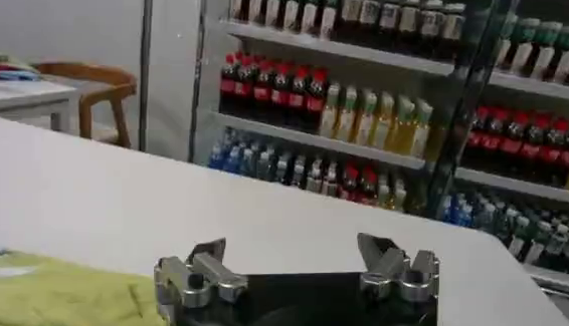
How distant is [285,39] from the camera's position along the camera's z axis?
4.208 ft

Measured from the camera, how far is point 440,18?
3.866 feet

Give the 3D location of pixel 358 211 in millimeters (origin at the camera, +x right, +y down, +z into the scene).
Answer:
(134, 87, 599)

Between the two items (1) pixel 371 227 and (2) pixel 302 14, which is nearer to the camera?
(1) pixel 371 227

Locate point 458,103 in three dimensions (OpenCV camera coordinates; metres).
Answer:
(0.592, -0.201, 1.126)

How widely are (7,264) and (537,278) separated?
161.8cm

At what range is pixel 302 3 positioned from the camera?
1.263m

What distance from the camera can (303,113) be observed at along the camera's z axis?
135.5 cm

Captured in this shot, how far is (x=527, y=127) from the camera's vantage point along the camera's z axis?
48.53 inches

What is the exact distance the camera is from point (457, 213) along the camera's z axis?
133.0 cm

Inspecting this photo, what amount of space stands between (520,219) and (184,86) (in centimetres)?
181.5

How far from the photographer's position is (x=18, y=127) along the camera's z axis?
68.7 centimetres

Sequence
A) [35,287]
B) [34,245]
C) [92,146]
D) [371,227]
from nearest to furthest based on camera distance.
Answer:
[35,287]
[34,245]
[371,227]
[92,146]

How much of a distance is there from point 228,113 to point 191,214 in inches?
37.64

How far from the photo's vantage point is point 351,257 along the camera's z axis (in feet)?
1.494

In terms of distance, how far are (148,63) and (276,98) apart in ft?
3.555

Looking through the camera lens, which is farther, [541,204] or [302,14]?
[541,204]
